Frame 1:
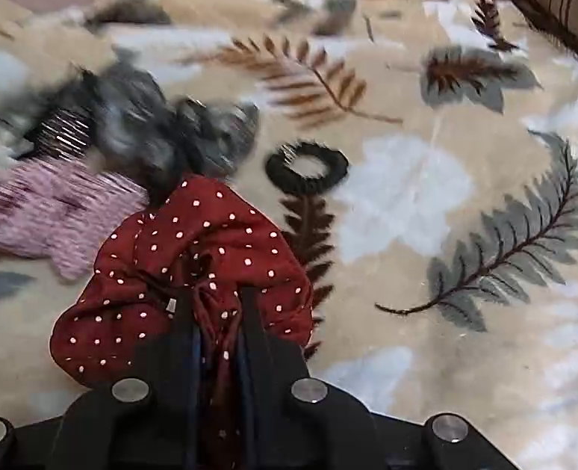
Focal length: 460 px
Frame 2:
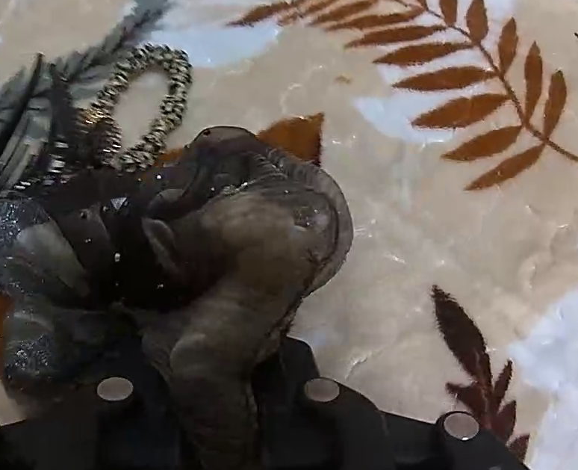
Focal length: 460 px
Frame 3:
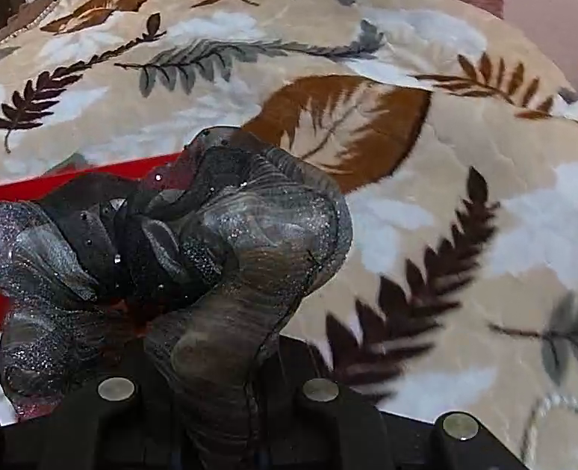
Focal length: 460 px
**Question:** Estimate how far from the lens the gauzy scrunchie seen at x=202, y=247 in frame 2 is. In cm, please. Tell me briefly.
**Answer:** I'd say 9.6 cm.

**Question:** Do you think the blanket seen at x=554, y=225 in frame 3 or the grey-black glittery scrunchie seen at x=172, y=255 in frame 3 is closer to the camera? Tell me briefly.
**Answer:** The grey-black glittery scrunchie is nearer the lens.

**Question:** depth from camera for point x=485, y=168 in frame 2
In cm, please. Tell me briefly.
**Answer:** 16.9 cm.

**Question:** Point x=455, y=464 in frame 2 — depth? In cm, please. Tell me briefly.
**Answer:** Approximately 6.8 cm.

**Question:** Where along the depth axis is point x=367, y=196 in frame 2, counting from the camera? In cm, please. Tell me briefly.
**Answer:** 16.6 cm from the camera.

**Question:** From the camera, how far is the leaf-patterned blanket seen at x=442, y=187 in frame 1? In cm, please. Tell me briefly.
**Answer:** I'd estimate 28.8 cm.

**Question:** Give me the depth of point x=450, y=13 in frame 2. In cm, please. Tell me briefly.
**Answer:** Depth: 21.4 cm.

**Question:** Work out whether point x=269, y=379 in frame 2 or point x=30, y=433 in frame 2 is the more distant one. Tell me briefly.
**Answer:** It would be point x=269, y=379 in frame 2.

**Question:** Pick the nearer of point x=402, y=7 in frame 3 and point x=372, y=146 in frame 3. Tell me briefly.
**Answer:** Looks like point x=372, y=146 in frame 3.

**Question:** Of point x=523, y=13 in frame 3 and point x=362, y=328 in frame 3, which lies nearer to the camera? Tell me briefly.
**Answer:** Point x=362, y=328 in frame 3, I think.

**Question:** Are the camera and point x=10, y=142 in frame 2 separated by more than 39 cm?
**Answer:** nope

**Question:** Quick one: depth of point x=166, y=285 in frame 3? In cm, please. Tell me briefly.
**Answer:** It's 9.3 cm away.

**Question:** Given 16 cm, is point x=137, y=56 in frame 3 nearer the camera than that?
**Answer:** nope

